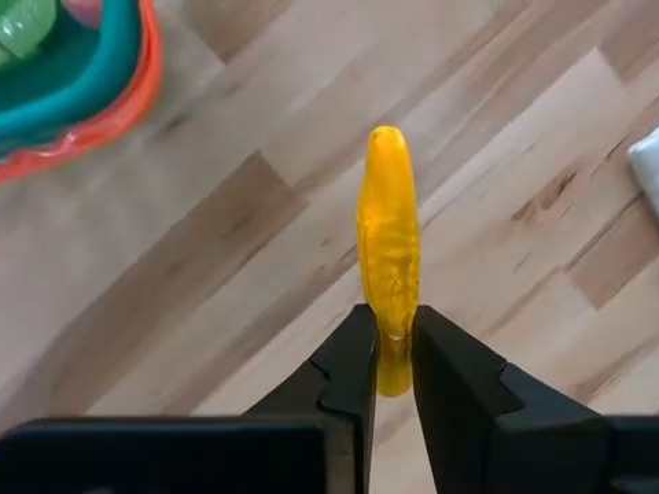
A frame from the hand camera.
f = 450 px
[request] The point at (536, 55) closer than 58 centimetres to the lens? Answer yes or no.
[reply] yes
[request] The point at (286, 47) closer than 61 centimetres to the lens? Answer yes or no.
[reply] yes
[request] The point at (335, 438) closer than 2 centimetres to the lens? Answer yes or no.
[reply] no
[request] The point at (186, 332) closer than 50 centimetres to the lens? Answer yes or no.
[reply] yes
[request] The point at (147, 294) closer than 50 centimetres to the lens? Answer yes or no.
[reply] yes
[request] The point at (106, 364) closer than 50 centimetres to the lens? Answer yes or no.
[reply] yes
